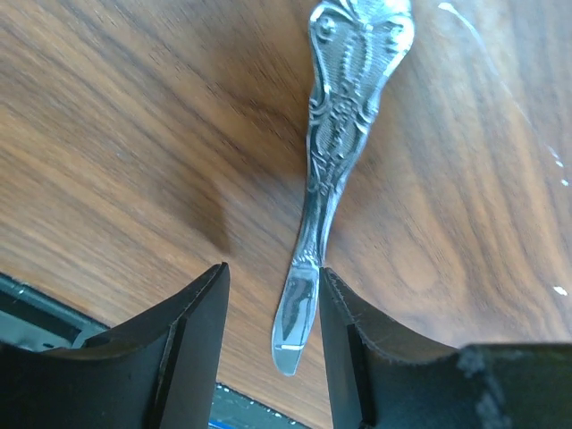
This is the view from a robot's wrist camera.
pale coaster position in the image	No pale coaster in this image
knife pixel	(338,134)
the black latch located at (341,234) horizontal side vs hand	Can't see any black latch
